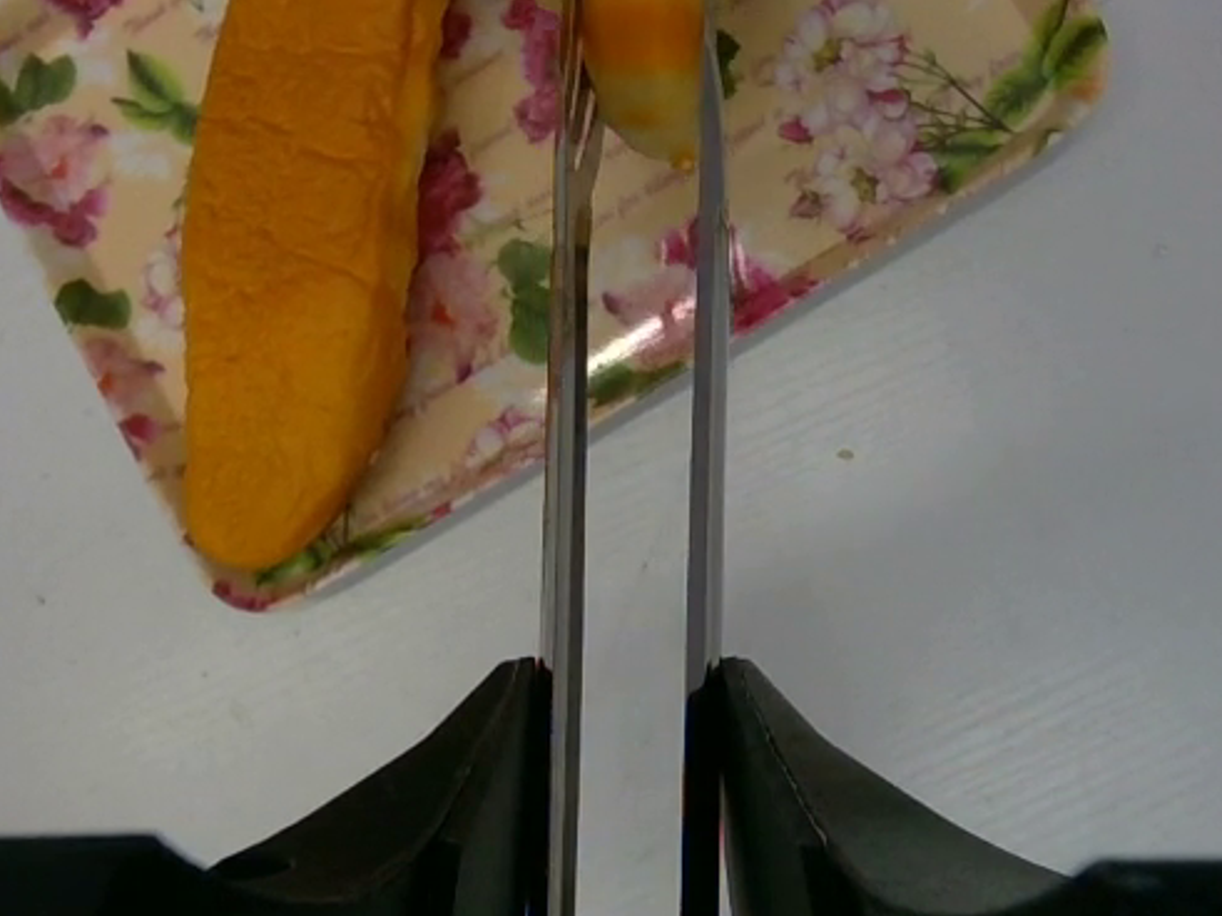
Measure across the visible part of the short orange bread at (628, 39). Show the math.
Real span ~ 2.4 cm
Edges: (583, 39), (700, 39)
Apparent span = 700 - 583 = 117 px
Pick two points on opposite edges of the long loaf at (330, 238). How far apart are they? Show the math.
Real span ~ 6.3 cm
Edges: (186, 218), (418, 251)
Apparent span = sqrt((418 - 186)**2 + (251 - 218)**2) = 234 px
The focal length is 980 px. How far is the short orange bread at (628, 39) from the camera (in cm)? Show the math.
Depth = focal length * real span / apparent span = 980 * 2.4 / 117 = 20.1 cm
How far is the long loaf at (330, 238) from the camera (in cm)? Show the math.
Depth = focal length * real span / apparent span = 980 * 6.3 / 234 = 26.4 cm
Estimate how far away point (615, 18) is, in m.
0.198
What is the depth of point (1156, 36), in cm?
26.3
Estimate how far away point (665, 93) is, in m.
0.203
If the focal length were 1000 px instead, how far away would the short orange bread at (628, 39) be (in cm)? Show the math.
Depth = focal length * real span / apparent span = 1000 * 2.4 / 117 = 20.5 cm
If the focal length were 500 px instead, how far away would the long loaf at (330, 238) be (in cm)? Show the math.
Depth = focal length * real span / apparent span = 500 * 6.3 / 234 = 13.5 cm
